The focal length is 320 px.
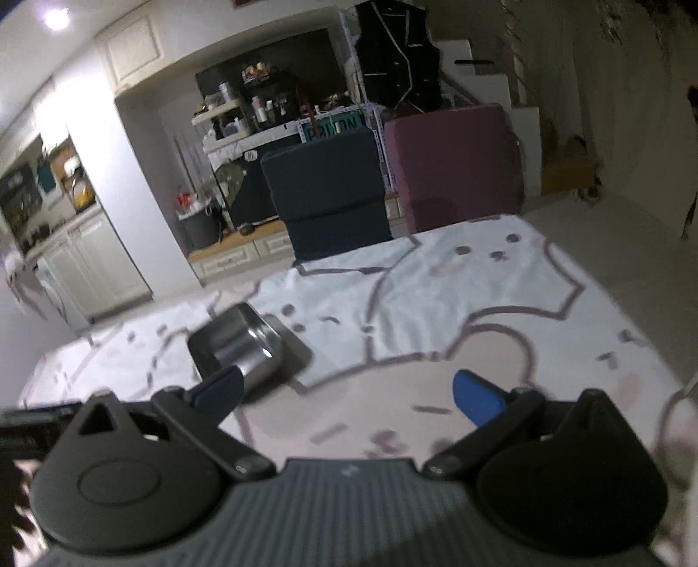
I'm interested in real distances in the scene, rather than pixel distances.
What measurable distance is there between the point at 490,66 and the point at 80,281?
137.77 inches

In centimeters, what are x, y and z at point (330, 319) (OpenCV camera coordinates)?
(-2.6, 3.1, 43.3)

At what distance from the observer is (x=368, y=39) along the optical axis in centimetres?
135.5

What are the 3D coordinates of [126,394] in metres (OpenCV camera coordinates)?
(-0.357, 0.156, 0.414)

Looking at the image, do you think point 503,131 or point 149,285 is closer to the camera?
point 503,131

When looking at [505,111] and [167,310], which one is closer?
[167,310]

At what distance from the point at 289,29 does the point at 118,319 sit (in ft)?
8.25

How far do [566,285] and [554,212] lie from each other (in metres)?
1.92

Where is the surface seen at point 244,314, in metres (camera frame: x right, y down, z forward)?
(-0.147, 0.026, 0.442)

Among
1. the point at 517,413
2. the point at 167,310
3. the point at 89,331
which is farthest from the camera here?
the point at 89,331

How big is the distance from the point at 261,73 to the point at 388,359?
1.91m

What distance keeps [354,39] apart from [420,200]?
3.332ft

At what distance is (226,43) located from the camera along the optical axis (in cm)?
133.7

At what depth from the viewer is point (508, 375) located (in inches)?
11.51

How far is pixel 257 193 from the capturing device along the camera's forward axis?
6.511 feet

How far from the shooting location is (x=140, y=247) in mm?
1974

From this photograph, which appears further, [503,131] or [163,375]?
[503,131]

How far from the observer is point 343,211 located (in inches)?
44.37

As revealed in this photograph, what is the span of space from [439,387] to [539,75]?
268.4 cm

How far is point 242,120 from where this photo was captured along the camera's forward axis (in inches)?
67.65

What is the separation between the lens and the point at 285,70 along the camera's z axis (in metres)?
1.78

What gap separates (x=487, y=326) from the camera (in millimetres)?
351

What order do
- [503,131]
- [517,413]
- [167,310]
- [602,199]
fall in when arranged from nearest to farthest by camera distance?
[517,413], [167,310], [503,131], [602,199]
